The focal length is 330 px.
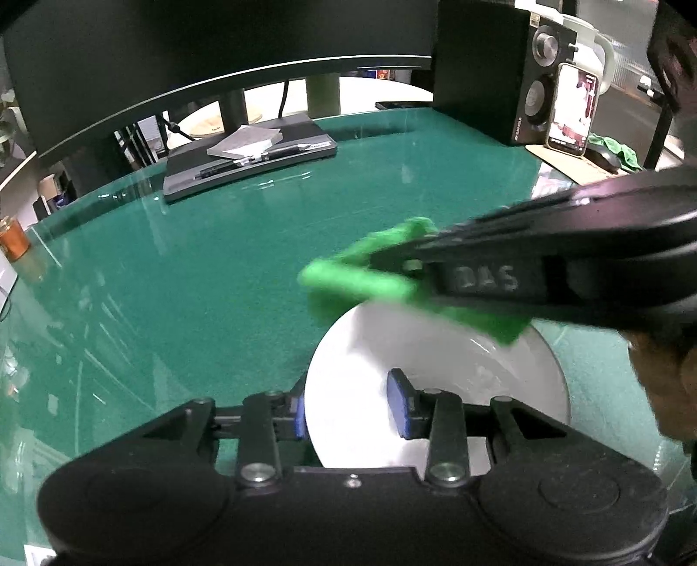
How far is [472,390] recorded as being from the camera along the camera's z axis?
150 mm

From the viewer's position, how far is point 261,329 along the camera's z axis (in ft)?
0.709

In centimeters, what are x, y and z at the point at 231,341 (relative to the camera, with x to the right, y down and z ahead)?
(-8.4, 2.9, 21.0)

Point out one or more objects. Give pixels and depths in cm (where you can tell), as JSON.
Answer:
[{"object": "green cloth", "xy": [370, 279], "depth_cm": 14.8}, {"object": "green worktop", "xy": [196, 270], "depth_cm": 25.8}, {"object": "white bowl", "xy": [436, 383]}]

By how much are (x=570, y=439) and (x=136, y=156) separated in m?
2.681

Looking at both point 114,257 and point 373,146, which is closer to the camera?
point 114,257

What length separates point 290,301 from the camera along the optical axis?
0.232 metres

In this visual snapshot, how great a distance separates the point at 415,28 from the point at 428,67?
0.065m

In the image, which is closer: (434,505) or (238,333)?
(434,505)

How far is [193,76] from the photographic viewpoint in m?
0.274

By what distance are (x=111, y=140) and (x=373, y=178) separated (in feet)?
6.979

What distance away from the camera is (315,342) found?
0.684ft

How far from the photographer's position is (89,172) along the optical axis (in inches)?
50.43

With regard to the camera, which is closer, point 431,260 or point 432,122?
point 431,260

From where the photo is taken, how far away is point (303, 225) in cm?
29.2

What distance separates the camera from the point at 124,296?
0.241 meters

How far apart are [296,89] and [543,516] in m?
1.024

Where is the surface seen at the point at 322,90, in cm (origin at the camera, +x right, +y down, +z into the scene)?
(-6.5, -44.8, 58.8)
